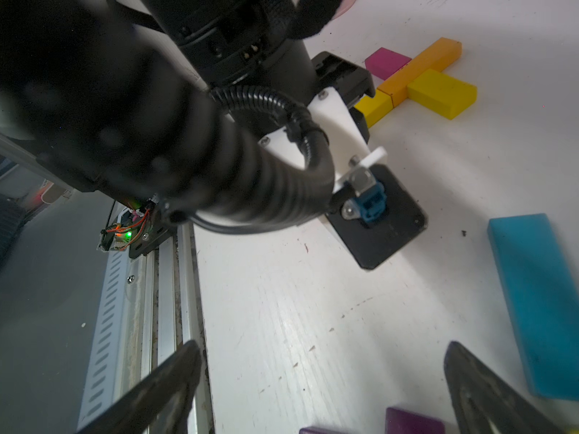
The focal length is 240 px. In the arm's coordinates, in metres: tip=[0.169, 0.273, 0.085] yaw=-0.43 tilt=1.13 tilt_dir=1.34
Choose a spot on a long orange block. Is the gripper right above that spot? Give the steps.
Long orange block: at (436, 58)
Where the gripper would land: (366, 374)
Error right in the image ~ 0.112 m
Error up in the image ~ 0.265 m
Image right, in the arm's axes = (cos(yaw), sin(yaw)) = (cos(-0.43), sin(-0.43)) = (0.909, -0.417)
Image up, in the arm's axes = (-sin(yaw), cos(yaw)) = (0.417, 0.909)
Move = error right * image right + error up * image up = 0.112 * (0.909, -0.417) + 0.265 * (0.417, 0.909) = (0.212, 0.194) m
New position = tip + move = (0.169, 0.273) + (0.212, 0.194) = (0.381, 0.467) m
Length of the move = sqrt(0.212**2 + 0.194**2) = 0.287 m
Lined up (within 0.02 m)? 0.287 >= 0.02, so no
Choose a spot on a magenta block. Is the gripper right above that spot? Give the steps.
Magenta block: at (385, 62)
Where the gripper would land: (366, 374)
Error right in the image ~ 0.064 m
Error up in the image ~ 0.302 m
Image right, in the arm's axes = (cos(yaw), sin(yaw)) = (cos(-0.43), sin(-0.43)) = (0.909, -0.417)
Image up, in the arm's axes = (-sin(yaw), cos(yaw)) = (0.417, 0.909)
Move = error right * image right + error up * image up = 0.064 * (0.909, -0.417) + 0.302 * (0.417, 0.909) = (0.184, 0.248) m
New position = tip + move = (0.169, 0.273) + (0.184, 0.248) = (0.353, 0.521) m
Length of the move = sqrt(0.184**2 + 0.248**2) = 0.309 m
Lined up (within 0.02 m)? 0.309 >= 0.02, so no
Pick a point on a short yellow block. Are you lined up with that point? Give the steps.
Short yellow block: at (443, 94)
Where the gripper would land: (366, 374)
Error right in the image ~ 0.103 m
Error up in the image ~ 0.209 m
Image right, in the arm's axes = (cos(yaw), sin(yaw)) = (cos(-0.43), sin(-0.43)) = (0.909, -0.417)
Image up, in the arm's axes = (-sin(yaw), cos(yaw)) = (0.417, 0.909)
Move = error right * image right + error up * image up = 0.103 * (0.909, -0.417) + 0.209 * (0.417, 0.909) = (0.181, 0.147) m
New position = tip + move = (0.169, 0.273) + (0.181, 0.147) = (0.350, 0.420) m
Length of the move = sqrt(0.181**2 + 0.147**2) = 0.233 m
Lined up (within 0.02 m)? 0.233 >= 0.02, so no
